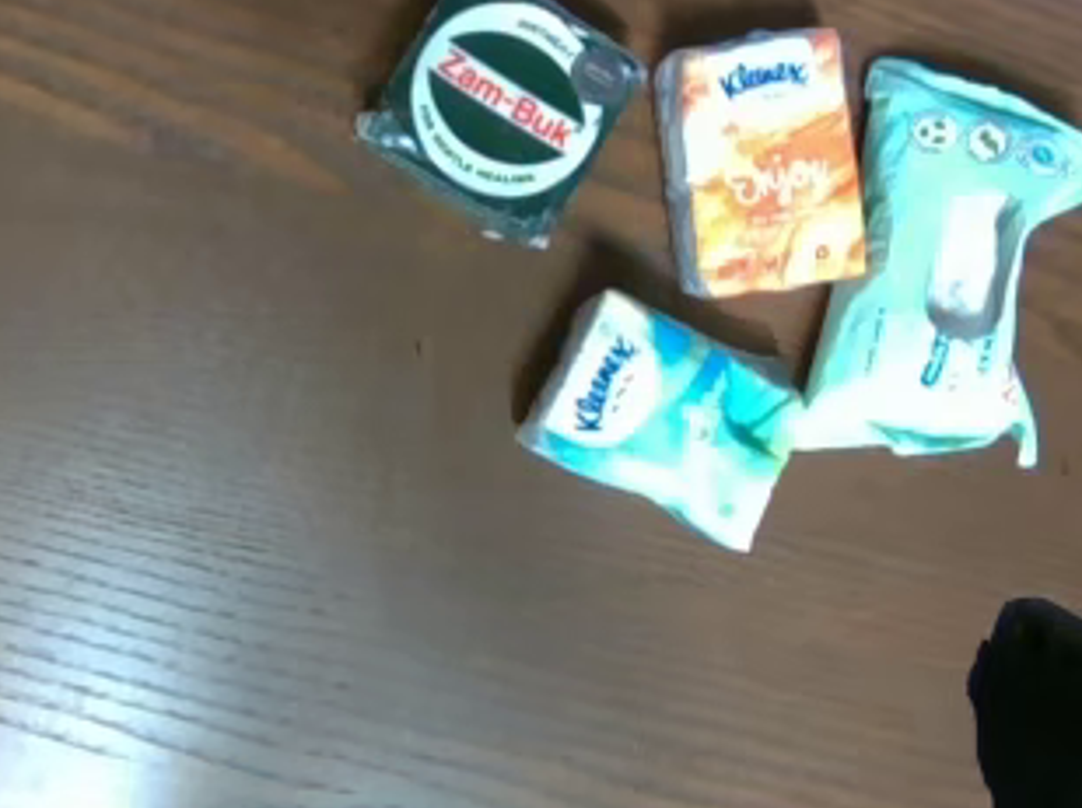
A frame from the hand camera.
To grasp the orange Kleenex pack @ (754, 120), the gripper must open about 2.2 inches.
In the real scene, the long teal pack @ (982, 162) and the orange Kleenex pack @ (754, 120) are separated by 2.8 inches, point to point.
